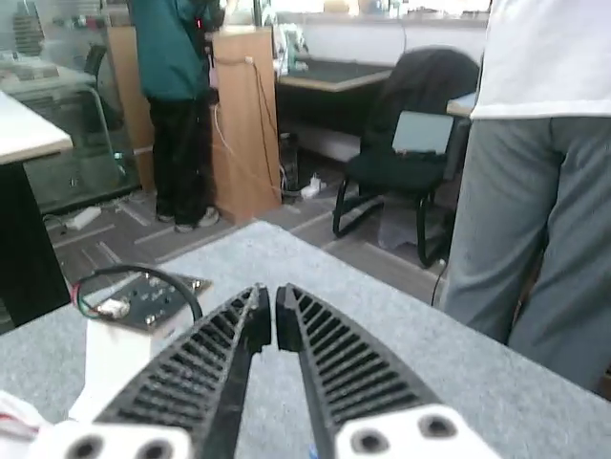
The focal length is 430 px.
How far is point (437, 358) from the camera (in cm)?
49.0
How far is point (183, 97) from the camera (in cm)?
167.0
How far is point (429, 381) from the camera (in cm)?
46.4
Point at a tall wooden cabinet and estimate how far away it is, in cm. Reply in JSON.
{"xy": [241, 115], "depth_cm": 179.4}
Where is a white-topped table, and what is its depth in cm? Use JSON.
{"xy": [29, 129], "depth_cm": 113.3}
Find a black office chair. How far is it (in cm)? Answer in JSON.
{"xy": [415, 106], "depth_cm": 163.7}
